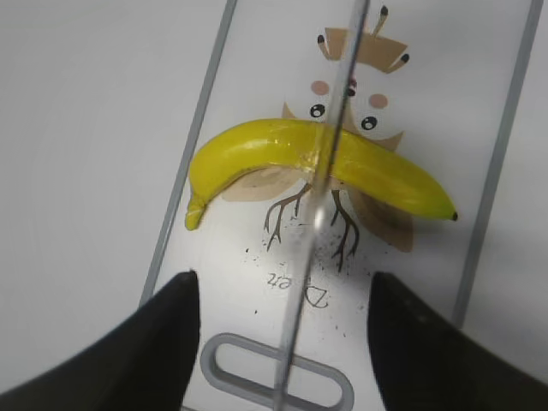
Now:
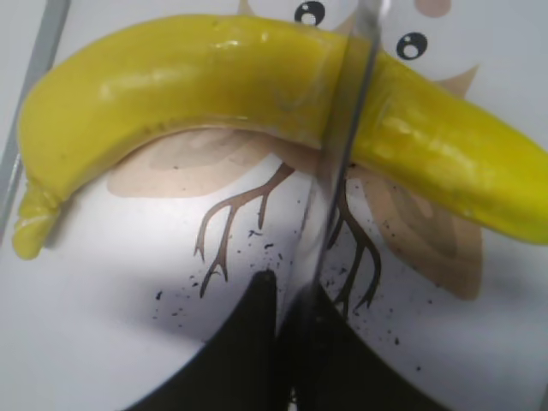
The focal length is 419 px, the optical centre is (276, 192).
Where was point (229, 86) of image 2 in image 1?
[278, 149]
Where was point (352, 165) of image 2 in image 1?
[341, 183]
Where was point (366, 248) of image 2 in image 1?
[350, 225]
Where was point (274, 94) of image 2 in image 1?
[297, 151]
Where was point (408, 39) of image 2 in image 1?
[367, 120]
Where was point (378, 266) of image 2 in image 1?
[357, 234]
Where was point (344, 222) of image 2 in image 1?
[339, 212]
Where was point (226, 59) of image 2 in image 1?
[276, 138]
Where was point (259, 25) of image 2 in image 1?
[290, 123]
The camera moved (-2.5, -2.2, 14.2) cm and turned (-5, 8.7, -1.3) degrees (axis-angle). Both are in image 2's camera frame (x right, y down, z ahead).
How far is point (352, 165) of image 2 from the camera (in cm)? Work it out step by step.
In image 1: (341, 183)
Lens distortion: small
Without the rotation = (341, 183) rotated by (5, -8.7, 1.3) degrees = (278, 147)
Disparity in x = 278 - 352 = -74 px
Pixels from centre = 278 - 276 = 2 px
Depth = (focal length × move right - pixels from centre × move ahead) / disparity = (419 × (-2.5) - 2 × 14.2) / (-74) = (-1047.5 - 28.4) / (-74) = -1075.9 / (-74) = 14.5 cm
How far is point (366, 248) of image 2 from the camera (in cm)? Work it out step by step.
In image 1: (350, 225)
Lens distortion: small
Without the rotation = (350, 225) rotated by (5, -8.7, 1.3) degrees = (285, 189)
Disparity in x = 285 - 366 = -81 px
Pixels from centre = 285 - 276 = 9 px
Depth = (focal length × move right - pixels from centre × move ahead) / disparity = (419 × (-2.5) - 9 × 14.2) / (-81) = (-1047.5 - 127.8) / (-81) = -1175.3 / (-81) = 14.5 cm
